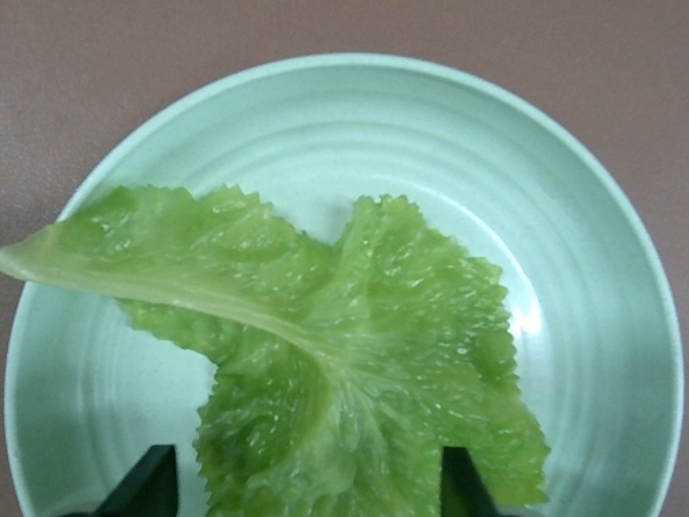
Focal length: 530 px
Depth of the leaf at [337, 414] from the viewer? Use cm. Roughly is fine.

Seen from the camera, the leaf at [337, 414] lies at a depth of 15 cm.

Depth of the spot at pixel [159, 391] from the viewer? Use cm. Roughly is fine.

Seen from the camera, the spot at pixel [159, 391] lies at a depth of 16 cm.

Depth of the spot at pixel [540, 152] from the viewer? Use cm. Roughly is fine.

Seen from the camera, the spot at pixel [540, 152] lies at a depth of 16 cm.

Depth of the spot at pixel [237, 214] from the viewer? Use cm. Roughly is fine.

Seen from the camera, the spot at pixel [237, 214] lies at a depth of 16 cm.

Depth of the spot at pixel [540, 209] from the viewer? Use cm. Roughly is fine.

Seen from the camera, the spot at pixel [540, 209] lies at a depth of 17 cm.

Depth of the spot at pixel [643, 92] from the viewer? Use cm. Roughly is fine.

Seen from the camera, the spot at pixel [643, 92] lies at a depth of 19 cm.

